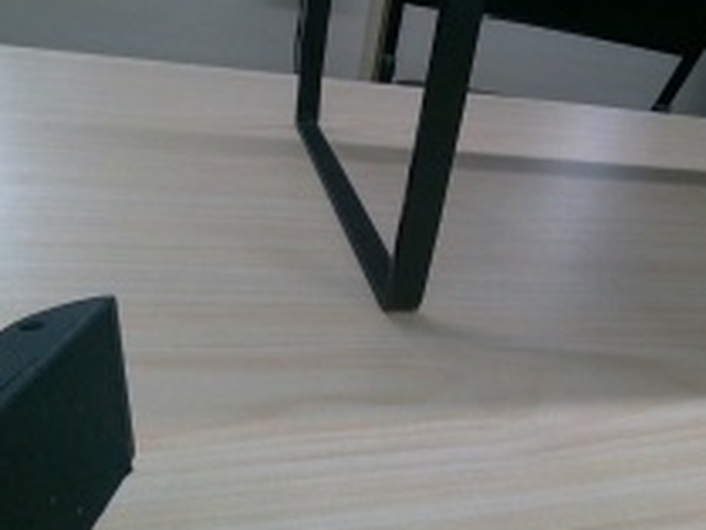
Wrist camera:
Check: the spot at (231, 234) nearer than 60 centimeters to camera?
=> Yep.
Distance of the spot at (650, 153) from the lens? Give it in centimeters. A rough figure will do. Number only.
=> 58
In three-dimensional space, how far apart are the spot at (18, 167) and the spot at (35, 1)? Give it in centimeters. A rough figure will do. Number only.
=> 144
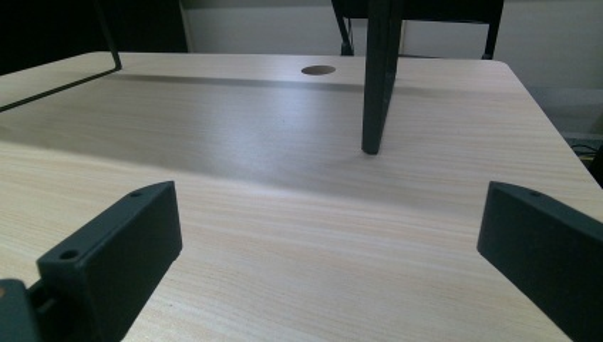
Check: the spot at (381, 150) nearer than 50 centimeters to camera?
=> Yep.
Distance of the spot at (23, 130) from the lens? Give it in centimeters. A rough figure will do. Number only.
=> 38
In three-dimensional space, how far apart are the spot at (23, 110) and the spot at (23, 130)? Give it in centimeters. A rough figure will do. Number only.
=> 8
